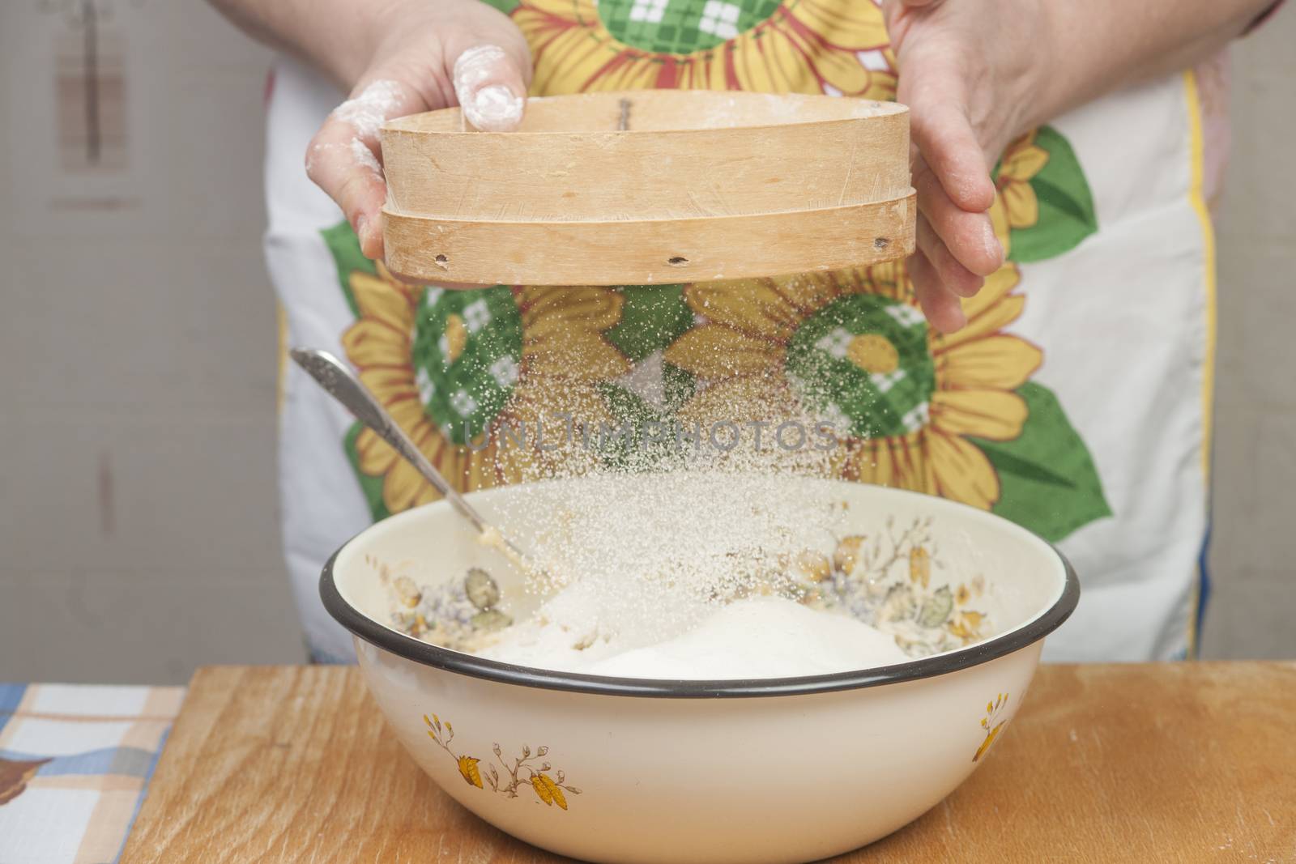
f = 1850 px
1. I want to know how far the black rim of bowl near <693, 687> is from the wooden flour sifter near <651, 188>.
17.1cm
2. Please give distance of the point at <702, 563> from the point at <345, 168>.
22.3cm
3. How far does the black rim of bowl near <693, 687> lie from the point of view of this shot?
63.8cm
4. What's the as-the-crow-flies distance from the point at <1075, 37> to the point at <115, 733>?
54.9cm
